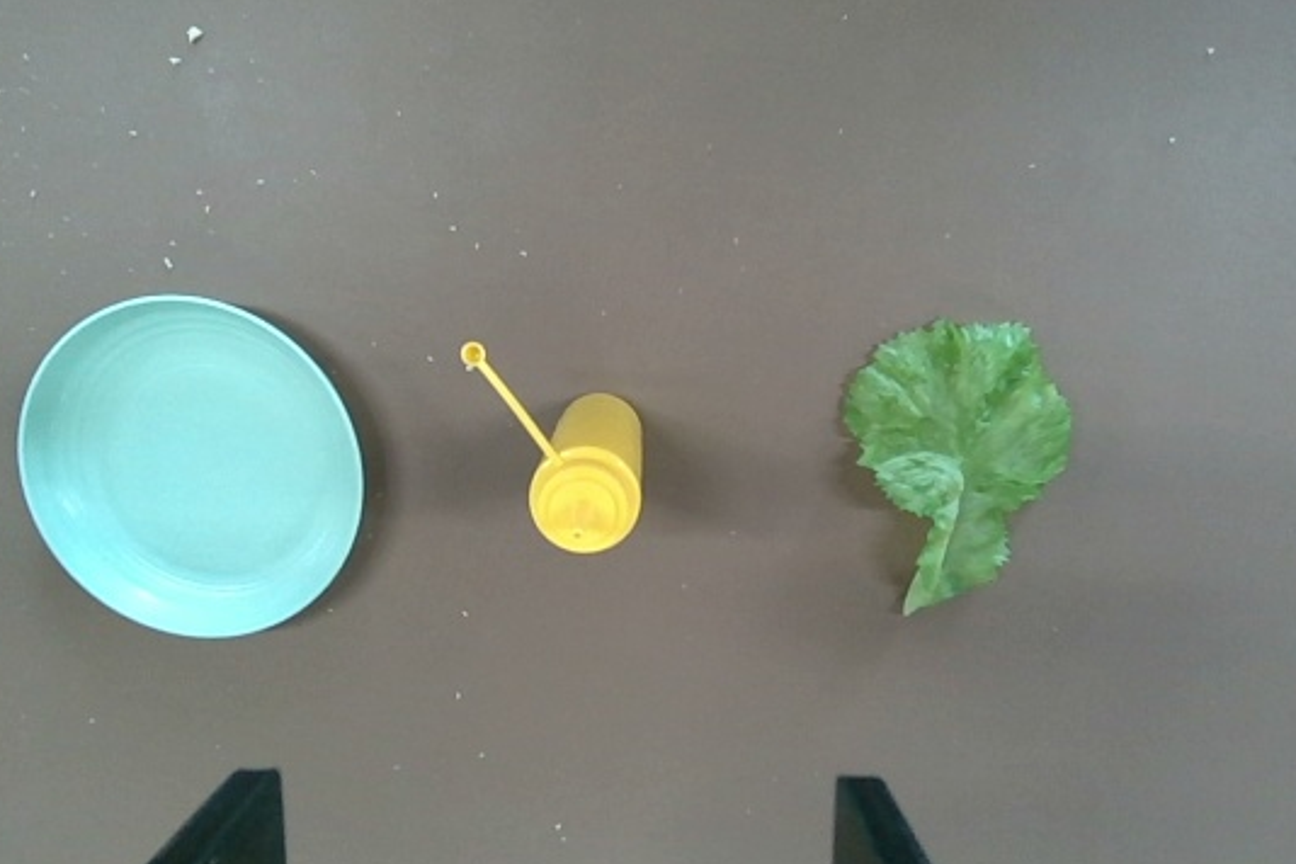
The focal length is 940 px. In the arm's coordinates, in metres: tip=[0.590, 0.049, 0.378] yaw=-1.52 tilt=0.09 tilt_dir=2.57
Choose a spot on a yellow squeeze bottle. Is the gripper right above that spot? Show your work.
Yellow squeeze bottle: at (583, 498)
Going straight down, the gripper lands at: (627, 491)
Offset right in the picture ≈ -0.018 m
Offset up in the picture ≈ -0.002 m
Picture right, in the arm's axes = (cos(yaw), sin(yaw)) = (cos(-1.52), sin(-1.52)) = (0.051, -0.999)
Picture up, in the arm's axes = (-sin(yaw), cos(yaw)) = (0.999, 0.051)
Move = offset right × picture right + offset up × picture up = -0.018 × (0.051, -0.999) + (-0.002) × (0.999, 0.051) = (-0.003, 0.018) m
Goal = tip + move = (0.590, 0.049) + (-0.003, 0.018) = (0.587, 0.067) m
Length of the move = √((-0.003)² + 0.018²) = 0.018 m
Lined up (within 0.02 m)? 0.018 < 0.02, so yes
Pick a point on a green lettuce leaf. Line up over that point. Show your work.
Green lettuce leaf: at (955, 413)
Going straight down, the gripper lands at: (627, 491)
Offset right in the picture ≈ 0.176 m
Offset up in the picture ≈ 0.011 m
Picture right, in the arm's axes = (cos(yaw), sin(yaw)) = (cos(-1.52), sin(-1.52)) = (0.051, -0.999)
Picture up, in the arm's axes = (-sin(yaw), cos(yaw)) = (0.999, 0.051)
Move = offset right × picture right + offset up × picture up = 0.176 × (0.051, -0.999) + 0.011 × (0.999, 0.051) = (0.020, -0.175) m
Goal = tip + move = (0.590, 0.049) + (0.020, -0.175) = (0.610, -0.126) m
Length of the move = √(0.020² + (-0.175)²) = 0.176 m
Lined up to begin with (within 0.02 m)? 0.176 ≥ 0.02, so no
